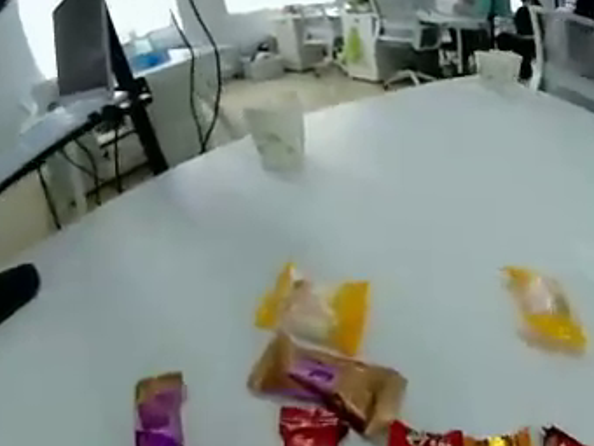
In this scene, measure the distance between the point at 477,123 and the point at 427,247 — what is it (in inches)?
13.66

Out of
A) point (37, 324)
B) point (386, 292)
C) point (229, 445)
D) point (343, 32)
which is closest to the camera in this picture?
point (229, 445)

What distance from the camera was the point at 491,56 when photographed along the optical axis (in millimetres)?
666

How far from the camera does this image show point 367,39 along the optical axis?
3359 mm

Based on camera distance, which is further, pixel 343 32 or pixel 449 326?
pixel 343 32

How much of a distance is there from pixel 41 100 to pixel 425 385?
266.0cm

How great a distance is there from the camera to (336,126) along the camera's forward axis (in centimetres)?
54.1

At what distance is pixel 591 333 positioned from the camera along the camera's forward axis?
0.656ft

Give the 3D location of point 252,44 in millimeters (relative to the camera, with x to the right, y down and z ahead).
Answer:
(-535, -2405, 4490)

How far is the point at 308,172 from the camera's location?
427 mm

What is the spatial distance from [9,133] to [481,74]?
4272mm

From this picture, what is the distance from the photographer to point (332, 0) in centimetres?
464.8

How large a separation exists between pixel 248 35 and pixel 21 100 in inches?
111.58

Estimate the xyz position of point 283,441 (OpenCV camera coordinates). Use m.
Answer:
(-0.006, 0.113, 0.168)

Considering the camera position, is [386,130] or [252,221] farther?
[386,130]

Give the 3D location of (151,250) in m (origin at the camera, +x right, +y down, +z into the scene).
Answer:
(-0.143, 0.023, 0.345)

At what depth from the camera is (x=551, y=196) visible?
0.345m

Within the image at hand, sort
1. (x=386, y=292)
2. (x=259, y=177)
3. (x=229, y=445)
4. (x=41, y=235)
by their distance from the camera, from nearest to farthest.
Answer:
(x=229, y=445) → (x=386, y=292) → (x=259, y=177) → (x=41, y=235)

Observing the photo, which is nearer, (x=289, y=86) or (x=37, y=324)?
(x=37, y=324)

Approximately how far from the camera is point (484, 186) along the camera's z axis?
36.7cm

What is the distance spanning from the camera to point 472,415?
0.562 feet

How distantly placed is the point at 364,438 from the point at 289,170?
1.053 ft

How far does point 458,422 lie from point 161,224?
33.8 cm
